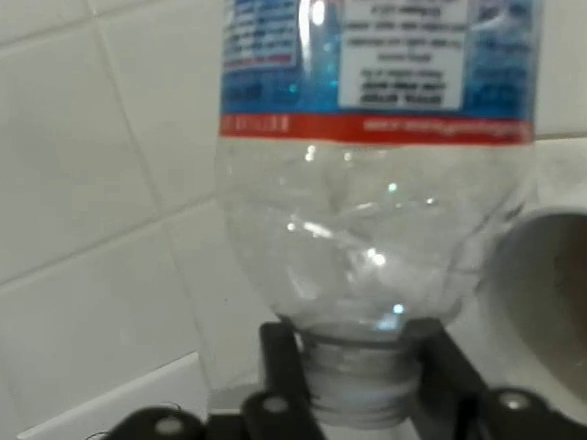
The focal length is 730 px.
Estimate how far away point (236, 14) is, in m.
0.144
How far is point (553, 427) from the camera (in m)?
0.120
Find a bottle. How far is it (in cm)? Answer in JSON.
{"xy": [382, 4], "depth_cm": 12.6}
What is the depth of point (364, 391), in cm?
15.6
